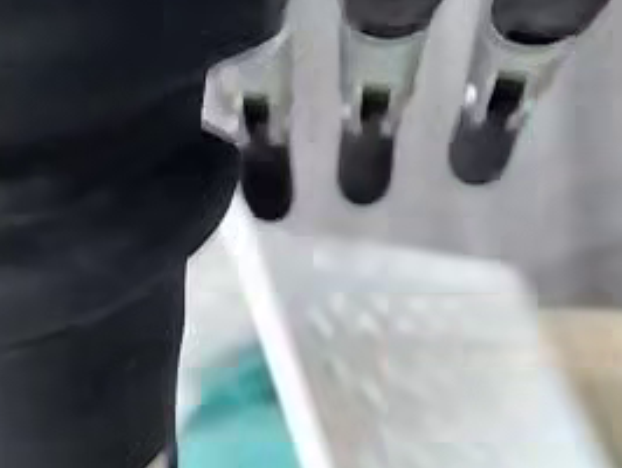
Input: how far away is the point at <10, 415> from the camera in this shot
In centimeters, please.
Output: The depth is 6.0 centimeters.
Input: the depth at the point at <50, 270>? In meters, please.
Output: Estimated at 0.055 meters.
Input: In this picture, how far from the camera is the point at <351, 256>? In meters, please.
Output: Close to 0.195 meters.
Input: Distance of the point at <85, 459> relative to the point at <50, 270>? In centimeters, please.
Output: I'd say 2.0 centimeters.
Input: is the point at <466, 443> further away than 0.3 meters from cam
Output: no
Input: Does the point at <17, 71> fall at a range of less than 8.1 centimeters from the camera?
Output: yes
